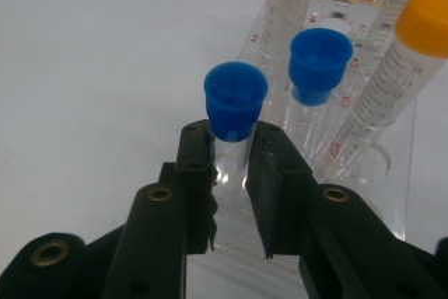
the cap at (235, 86) aperture needed: 1.3 cm
the cap at (235, 86) distance to camera: 7.0 cm
